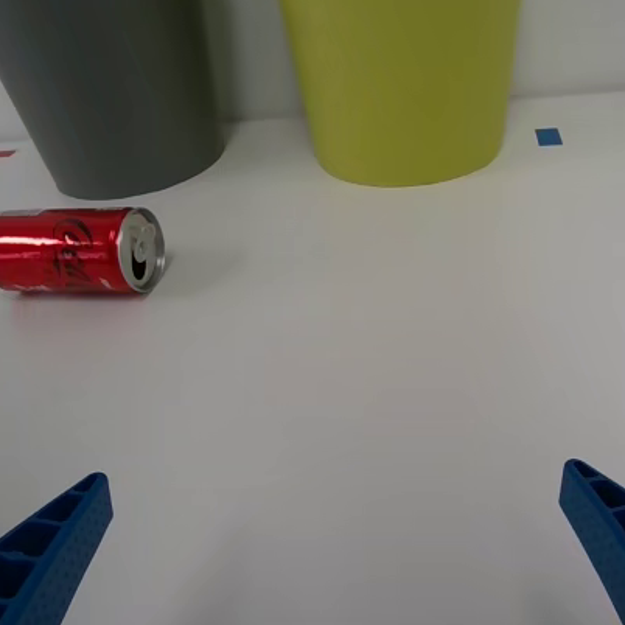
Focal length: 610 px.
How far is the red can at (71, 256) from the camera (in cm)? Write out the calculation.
Physical size ≈ 5.1 cm
Edges: (71, 209), (71, 291)
Size in pixels = 291 - 209 = 82 px
Distance from the camera = focal length * physical size / size in pixels = 610 * 5.1 / 82 = 37.9 cm
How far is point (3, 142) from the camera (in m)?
0.675
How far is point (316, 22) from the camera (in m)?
0.409
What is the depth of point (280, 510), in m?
0.243
